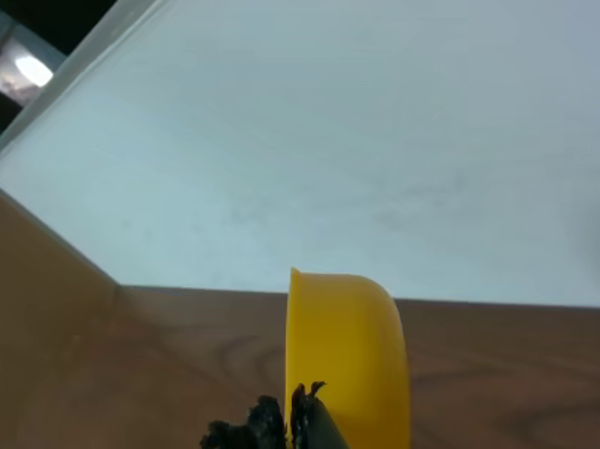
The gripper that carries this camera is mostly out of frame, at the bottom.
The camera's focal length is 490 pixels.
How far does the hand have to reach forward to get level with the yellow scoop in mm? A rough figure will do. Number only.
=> 25
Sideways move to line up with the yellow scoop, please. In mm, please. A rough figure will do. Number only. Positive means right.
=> +17
